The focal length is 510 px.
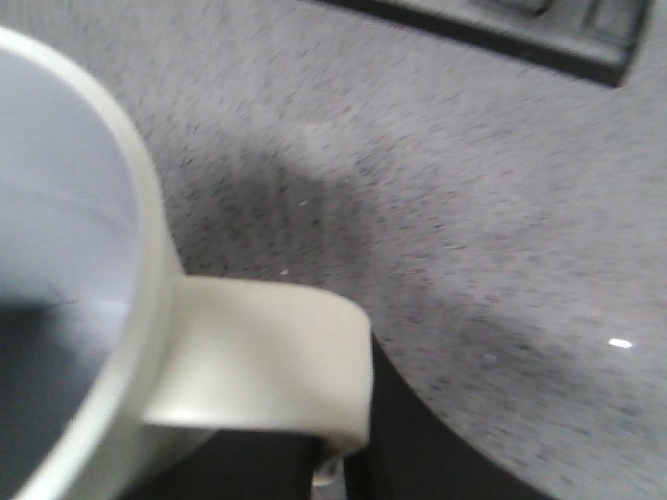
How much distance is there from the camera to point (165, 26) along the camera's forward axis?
1.015ft

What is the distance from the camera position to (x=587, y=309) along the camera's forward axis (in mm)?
205

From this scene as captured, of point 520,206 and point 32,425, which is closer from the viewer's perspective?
point 32,425

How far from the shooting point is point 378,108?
27.2 centimetres

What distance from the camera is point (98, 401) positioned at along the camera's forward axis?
0.062 m

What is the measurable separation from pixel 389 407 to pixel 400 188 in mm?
172

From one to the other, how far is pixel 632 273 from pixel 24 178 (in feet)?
0.718

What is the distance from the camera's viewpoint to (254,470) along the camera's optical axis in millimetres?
62

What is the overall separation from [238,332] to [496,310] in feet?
0.485

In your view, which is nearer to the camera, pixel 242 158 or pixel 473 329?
pixel 473 329

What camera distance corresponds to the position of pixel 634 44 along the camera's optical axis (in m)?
0.291

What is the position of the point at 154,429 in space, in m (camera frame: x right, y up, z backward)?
(-0.026, -0.029, -0.077)

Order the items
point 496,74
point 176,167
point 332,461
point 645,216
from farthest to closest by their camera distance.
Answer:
point 496,74, point 176,167, point 645,216, point 332,461

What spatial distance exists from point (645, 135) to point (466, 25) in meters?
0.115

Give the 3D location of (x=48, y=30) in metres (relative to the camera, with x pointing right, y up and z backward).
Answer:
(-0.167, 0.123, -0.306)

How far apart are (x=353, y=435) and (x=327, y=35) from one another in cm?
27.0

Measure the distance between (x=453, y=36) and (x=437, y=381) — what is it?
0.205 metres

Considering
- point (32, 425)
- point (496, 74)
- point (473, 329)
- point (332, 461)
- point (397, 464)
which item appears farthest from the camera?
point (496, 74)

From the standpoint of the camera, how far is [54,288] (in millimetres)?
163

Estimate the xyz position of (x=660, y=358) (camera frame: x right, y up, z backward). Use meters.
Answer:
(0.124, -0.045, -0.194)

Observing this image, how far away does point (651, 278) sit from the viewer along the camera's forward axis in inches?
8.34

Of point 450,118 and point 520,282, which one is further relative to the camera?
point 450,118

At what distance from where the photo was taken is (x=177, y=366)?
0.078m
